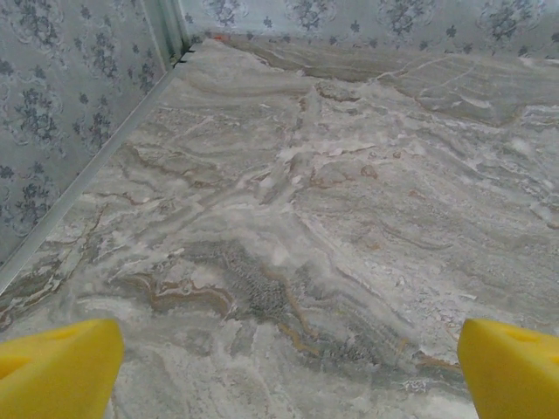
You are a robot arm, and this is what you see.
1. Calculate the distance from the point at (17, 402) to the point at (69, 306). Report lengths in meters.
roughly 0.182 m
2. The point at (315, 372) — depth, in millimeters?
roughly 189 mm
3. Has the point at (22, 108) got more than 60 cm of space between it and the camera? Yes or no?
no
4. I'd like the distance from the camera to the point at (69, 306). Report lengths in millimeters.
roughly 217 mm
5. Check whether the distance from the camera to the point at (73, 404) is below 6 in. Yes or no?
yes
